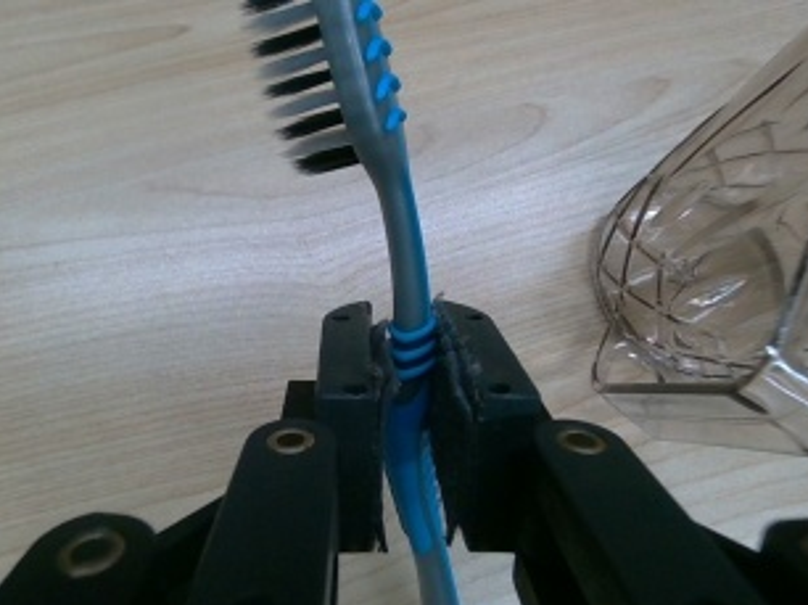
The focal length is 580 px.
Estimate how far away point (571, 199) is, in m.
0.199
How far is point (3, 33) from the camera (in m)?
0.198
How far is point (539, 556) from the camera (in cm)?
7.4
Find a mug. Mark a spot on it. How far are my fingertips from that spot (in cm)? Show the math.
Where the fingertips would meet: pixel (395, 355), depth ~ 11.4 cm
Mug: pixel (767, 265), depth ~ 11.9 cm
Ahead = object depth - fingertip depth = 11.9 - 11.4 = 0.5 cm
Right of the fingertips ~ 7.8 cm
Down from the fingertips ~ -1.8 cm
Distance = sqrt(ahead**2 + right**2 + down**2) = sqrt(0.5**2 + 7.8**2 + (-1.8)**2) = 8.0 cm
